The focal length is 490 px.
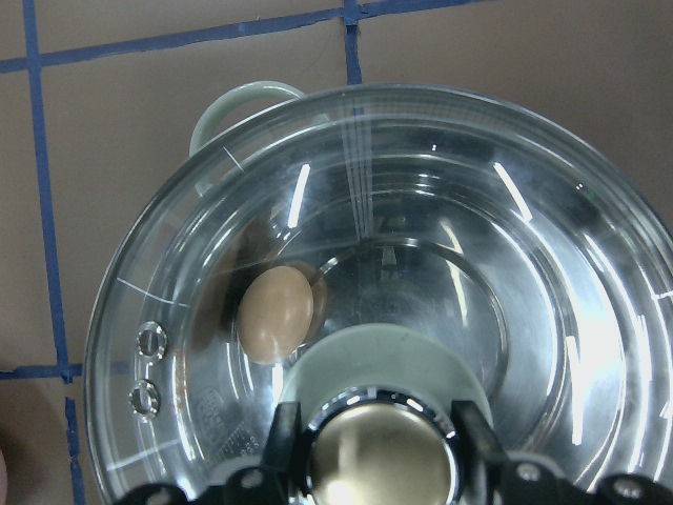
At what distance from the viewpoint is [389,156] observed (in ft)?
0.732

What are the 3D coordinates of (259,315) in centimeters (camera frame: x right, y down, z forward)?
(-4.4, 3.5, 27.2)

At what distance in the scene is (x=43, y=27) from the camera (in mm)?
371

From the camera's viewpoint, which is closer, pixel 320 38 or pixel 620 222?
pixel 620 222

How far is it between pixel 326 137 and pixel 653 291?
15.0cm

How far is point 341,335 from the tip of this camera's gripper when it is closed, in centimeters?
3.2

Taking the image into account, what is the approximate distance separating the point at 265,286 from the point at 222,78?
0.564ft

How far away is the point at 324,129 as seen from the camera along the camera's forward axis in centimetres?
21.0

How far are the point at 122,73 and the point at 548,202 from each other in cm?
31.4

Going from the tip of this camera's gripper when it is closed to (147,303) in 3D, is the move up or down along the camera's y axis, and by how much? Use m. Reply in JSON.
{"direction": "up", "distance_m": 0.035}

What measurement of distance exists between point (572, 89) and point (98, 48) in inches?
13.40

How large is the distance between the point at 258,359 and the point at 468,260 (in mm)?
129

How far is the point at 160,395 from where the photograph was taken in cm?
22.5

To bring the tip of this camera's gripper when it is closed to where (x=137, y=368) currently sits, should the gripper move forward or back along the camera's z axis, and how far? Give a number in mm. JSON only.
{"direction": "forward", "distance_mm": 56}

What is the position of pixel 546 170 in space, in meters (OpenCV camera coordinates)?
(0.086, -0.034, 0.203)

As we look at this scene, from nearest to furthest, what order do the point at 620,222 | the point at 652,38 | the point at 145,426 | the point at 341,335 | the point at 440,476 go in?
the point at 440,476
the point at 341,335
the point at 620,222
the point at 145,426
the point at 652,38

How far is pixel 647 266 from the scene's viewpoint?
7.77 inches

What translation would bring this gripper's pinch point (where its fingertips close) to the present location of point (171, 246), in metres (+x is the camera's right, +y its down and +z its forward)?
(-0.086, -0.060, 0.057)

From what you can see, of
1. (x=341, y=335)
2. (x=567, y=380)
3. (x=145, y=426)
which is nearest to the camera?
(x=341, y=335)

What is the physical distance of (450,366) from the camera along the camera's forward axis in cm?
16.1

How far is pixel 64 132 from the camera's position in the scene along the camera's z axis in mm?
372

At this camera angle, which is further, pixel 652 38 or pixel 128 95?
pixel 128 95

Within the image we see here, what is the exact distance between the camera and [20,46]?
37.4 cm

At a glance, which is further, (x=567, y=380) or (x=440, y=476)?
(x=567, y=380)

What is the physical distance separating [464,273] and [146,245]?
165 millimetres

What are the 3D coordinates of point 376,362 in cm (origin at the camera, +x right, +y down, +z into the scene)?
(1.2, 3.5, 15.7)

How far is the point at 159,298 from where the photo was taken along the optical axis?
0.725 feet
